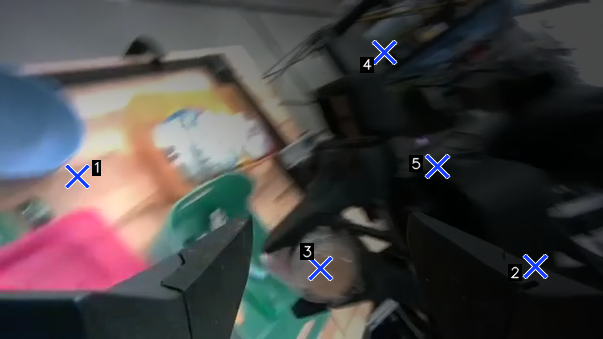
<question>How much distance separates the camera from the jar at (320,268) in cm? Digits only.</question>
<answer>15.9</answer>
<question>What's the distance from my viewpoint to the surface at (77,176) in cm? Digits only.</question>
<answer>43.1</answer>
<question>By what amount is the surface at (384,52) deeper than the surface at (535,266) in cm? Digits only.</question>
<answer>126.7</answer>
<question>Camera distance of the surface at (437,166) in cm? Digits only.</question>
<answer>17.9</answer>
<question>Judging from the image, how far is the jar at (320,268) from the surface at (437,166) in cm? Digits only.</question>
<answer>9.0</answer>
